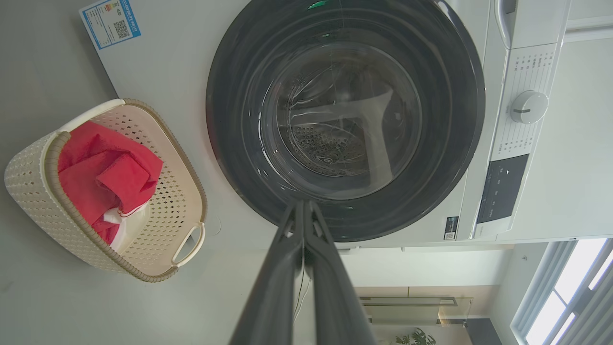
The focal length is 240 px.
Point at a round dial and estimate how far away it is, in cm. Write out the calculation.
Position in the image: (528, 106)
Opposite edges: (512, 103), (545, 110)
Size in pixels = sqrt((545 - 512)^2 + (110 - 103)^2) = 34 px
Actual size: about 4.9 cm
Distance = focal length * actual size / size in pixels = 240 * 4.9 / 34 = 34.6 cm
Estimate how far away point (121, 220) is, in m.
0.380
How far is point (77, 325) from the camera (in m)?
0.359
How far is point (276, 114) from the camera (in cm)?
44.9
